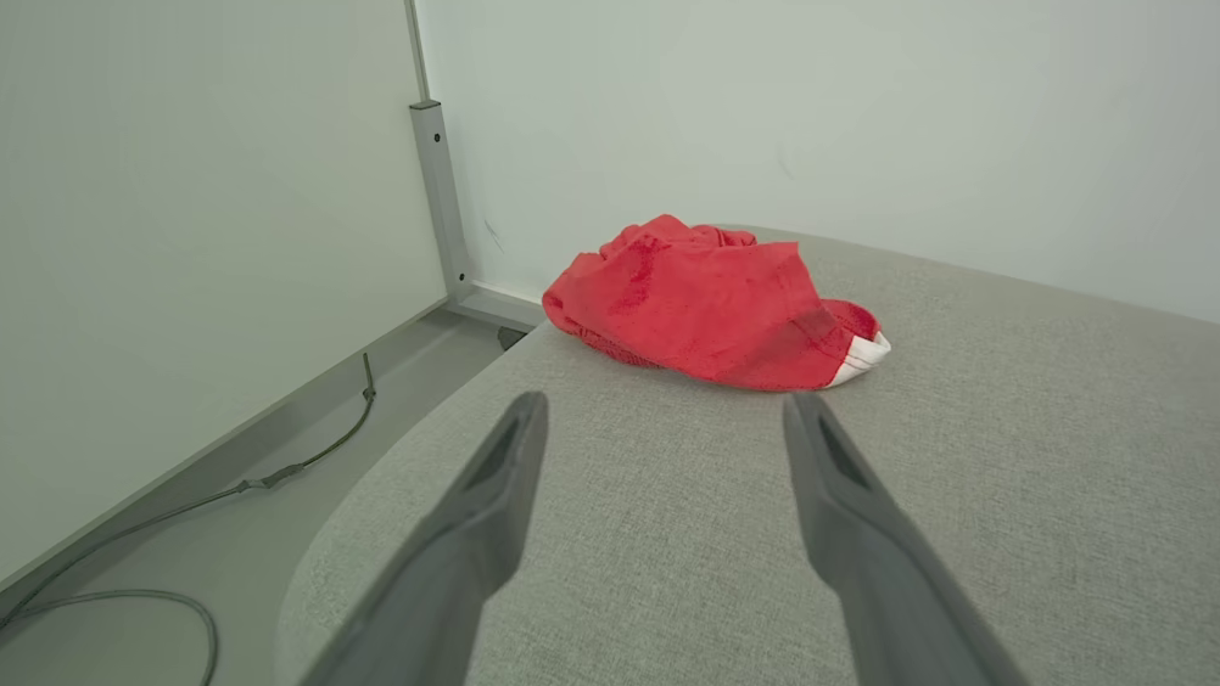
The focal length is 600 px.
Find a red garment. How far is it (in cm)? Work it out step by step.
Pixel: (709, 303)
Opposite edges: (564, 270), (890, 343)
Size in the image = √((890 − 564)² + (343 − 270)²) = 334 px
Real size ≈ 19.6 cm
Distance from the camera = focal length × real size ÷ size in the image = 600 × 19.6 ÷ 334 = 35.2 cm
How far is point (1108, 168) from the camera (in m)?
0.559
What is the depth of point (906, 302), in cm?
41.9
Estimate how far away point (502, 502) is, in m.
0.081
